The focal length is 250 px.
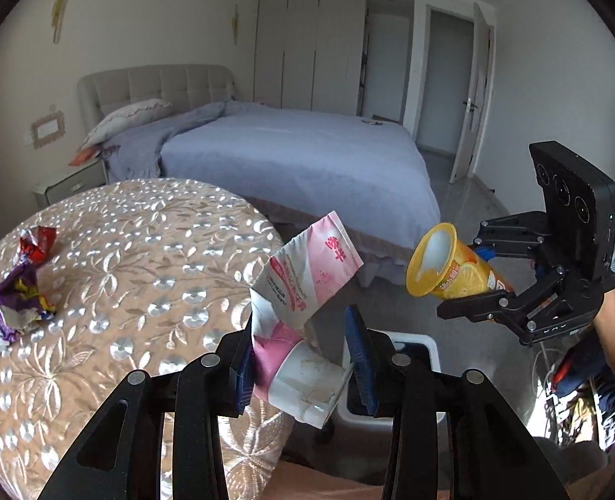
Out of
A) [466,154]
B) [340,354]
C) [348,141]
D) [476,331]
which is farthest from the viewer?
[466,154]

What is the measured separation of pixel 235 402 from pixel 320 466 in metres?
0.638

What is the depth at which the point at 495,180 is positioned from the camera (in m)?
2.071

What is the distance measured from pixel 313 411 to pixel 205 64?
9.893ft

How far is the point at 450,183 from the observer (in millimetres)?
2384

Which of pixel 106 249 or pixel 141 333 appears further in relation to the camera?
pixel 106 249

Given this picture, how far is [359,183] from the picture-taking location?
2.658 feet

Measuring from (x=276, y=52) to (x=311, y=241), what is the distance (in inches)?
145.70

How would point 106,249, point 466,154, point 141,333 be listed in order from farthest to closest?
1. point 466,154
2. point 106,249
3. point 141,333

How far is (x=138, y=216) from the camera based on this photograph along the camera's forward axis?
0.344m

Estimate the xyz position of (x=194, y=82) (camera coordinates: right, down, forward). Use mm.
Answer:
(-1101, -1653, 1914)

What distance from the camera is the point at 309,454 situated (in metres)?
0.490

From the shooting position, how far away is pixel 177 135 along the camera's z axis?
113.2cm

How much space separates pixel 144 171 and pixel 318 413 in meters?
1.356

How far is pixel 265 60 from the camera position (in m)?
2.771

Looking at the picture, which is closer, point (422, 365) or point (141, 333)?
point (422, 365)

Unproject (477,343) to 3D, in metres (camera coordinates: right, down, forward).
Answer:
(0.692, 0.376, 0.807)

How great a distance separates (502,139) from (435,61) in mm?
1748

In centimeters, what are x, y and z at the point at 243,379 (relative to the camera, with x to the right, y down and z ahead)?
(-2.0, 4.1, 7.1)

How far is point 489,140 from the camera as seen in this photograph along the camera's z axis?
2141 millimetres

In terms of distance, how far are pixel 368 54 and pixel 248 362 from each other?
172.14 inches

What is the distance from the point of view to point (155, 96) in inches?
60.19

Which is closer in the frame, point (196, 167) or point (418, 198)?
point (418, 198)
